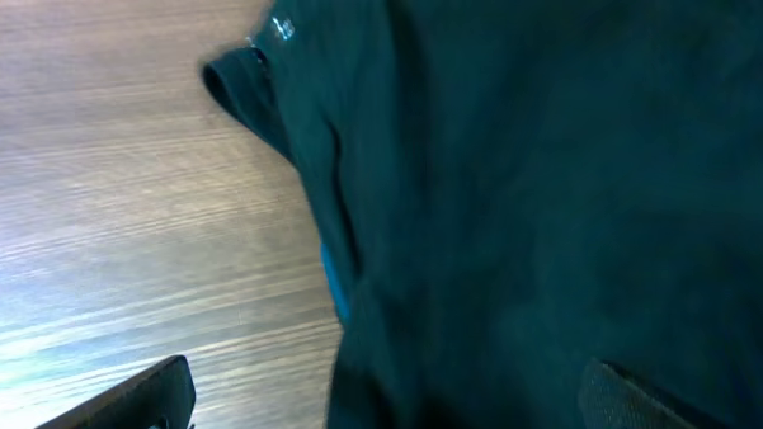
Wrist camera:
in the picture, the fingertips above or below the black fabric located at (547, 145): below
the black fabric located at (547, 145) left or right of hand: right
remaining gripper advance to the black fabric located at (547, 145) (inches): 5
